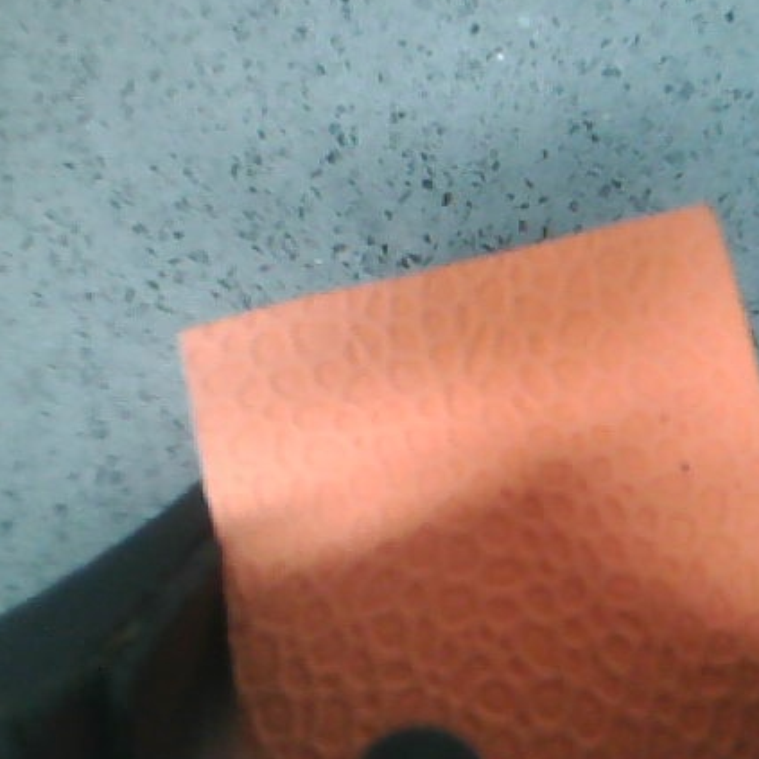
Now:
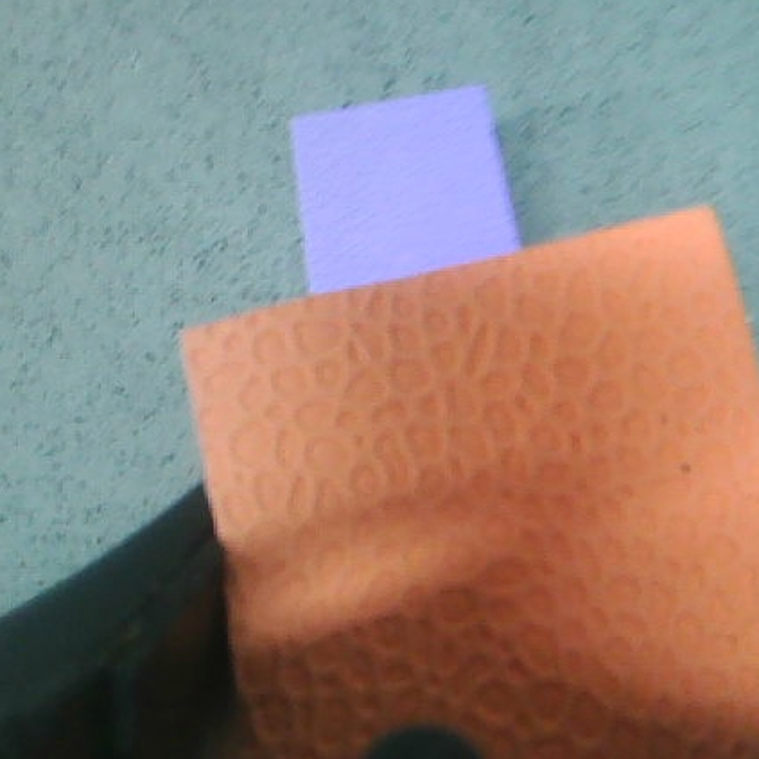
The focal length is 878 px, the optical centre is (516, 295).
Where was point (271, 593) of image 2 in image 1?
moved
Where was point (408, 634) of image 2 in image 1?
moved
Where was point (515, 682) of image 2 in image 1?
moved
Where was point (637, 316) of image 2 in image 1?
moved
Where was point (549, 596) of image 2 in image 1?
moved
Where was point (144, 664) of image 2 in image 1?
on the gripper
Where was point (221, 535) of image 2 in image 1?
on the gripper
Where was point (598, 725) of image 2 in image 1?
moved
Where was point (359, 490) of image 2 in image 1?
moved
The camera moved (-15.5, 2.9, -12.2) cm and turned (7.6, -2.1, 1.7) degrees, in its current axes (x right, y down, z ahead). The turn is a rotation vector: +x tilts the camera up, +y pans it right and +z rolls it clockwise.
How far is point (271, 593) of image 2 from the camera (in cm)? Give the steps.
Match in image 1: it moved, so can't triangulate
Depth ≈ 8.7 cm
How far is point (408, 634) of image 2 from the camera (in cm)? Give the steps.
Match in image 1: it moved, so can't triangulate
Depth ≈ 8.7 cm
